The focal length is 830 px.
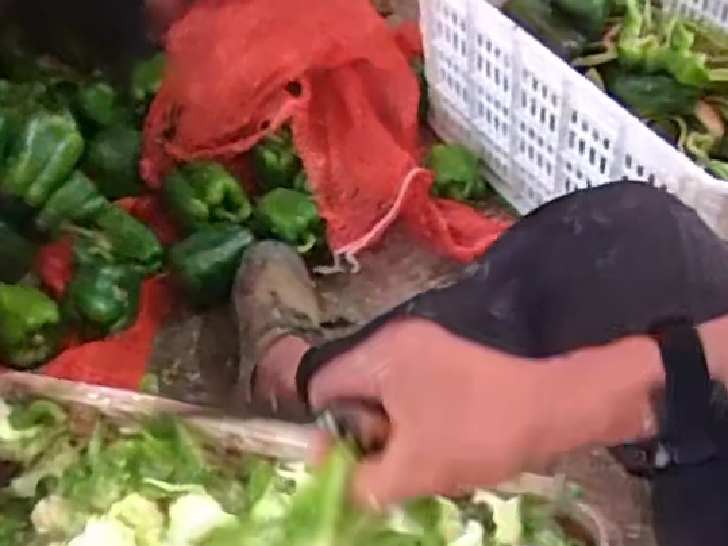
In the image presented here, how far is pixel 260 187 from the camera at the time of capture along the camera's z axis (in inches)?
43.76

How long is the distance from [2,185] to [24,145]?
58mm

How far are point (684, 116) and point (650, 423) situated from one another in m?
0.662

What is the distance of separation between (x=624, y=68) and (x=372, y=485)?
0.744 m

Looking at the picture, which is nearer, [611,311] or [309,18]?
[611,311]

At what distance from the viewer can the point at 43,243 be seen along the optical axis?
1.091 metres

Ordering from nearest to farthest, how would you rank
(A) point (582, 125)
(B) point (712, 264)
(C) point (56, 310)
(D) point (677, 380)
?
(D) point (677, 380) < (B) point (712, 264) < (A) point (582, 125) < (C) point (56, 310)

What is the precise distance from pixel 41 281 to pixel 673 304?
2.708ft

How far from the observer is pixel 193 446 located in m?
0.655

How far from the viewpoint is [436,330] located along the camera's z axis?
1.439 ft

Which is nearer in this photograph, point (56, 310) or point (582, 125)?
point (582, 125)

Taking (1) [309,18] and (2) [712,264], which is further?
(1) [309,18]

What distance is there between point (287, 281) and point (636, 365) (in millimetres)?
640

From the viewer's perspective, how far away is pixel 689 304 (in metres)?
0.554

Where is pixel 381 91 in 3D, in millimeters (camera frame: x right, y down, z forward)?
(24, -242, 1101)

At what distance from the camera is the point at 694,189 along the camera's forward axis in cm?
71.7

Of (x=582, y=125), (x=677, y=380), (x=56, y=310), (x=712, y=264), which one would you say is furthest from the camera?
(x=56, y=310)

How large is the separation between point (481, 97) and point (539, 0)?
0.636 feet

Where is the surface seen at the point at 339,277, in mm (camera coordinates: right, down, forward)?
(-29, 6, 1026)

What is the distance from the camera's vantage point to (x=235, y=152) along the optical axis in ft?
3.612

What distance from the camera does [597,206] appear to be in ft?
1.950

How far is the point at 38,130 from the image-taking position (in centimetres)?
107.1

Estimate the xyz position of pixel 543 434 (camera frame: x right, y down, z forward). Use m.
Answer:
(0.089, 0.080, 0.401)
